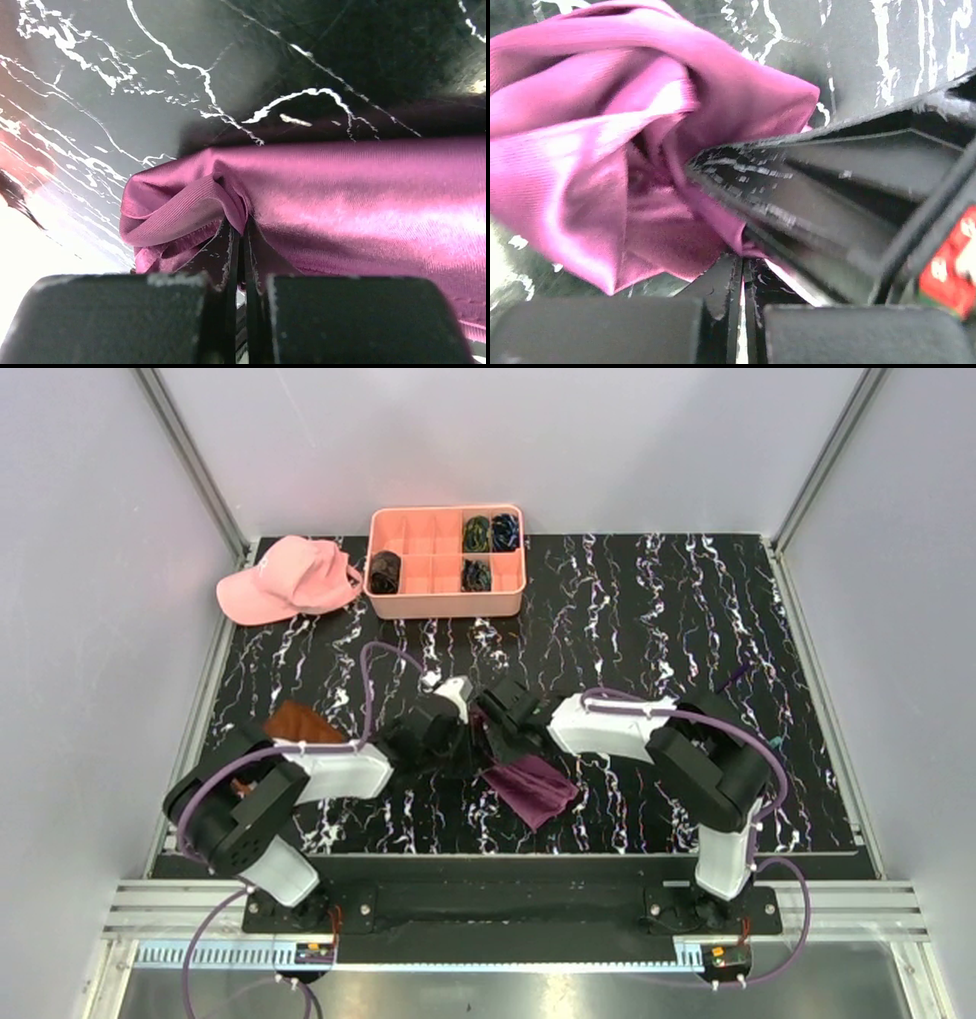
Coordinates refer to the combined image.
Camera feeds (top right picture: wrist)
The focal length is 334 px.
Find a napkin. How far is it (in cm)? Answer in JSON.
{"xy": [586, 161], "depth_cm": 9.7}
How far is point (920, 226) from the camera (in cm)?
7.1
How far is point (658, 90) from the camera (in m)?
0.100
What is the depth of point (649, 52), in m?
0.102
